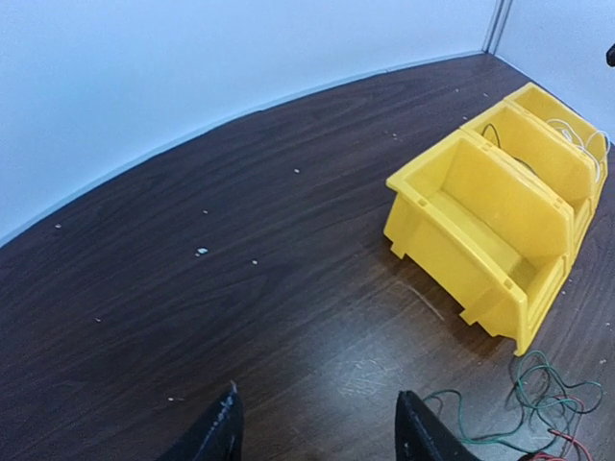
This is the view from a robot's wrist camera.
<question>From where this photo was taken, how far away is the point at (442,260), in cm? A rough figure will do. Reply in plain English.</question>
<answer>The distance between the lens and the point at (442,260) is 26 centimeters.</answer>
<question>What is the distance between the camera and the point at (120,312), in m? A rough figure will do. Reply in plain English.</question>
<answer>The z-distance from the camera to the point at (120,312) is 0.26 meters.</answer>
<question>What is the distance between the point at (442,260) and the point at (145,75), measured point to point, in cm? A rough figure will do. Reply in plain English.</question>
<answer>A string stretched from the point at (442,260) to the point at (145,75) would measure 39 centimeters.</answer>
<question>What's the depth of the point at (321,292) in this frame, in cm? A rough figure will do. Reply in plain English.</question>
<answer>The point at (321,292) sits 28 centimeters from the camera.</answer>
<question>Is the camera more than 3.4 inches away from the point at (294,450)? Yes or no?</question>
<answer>yes</answer>
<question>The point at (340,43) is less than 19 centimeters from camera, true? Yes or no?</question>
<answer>no</answer>
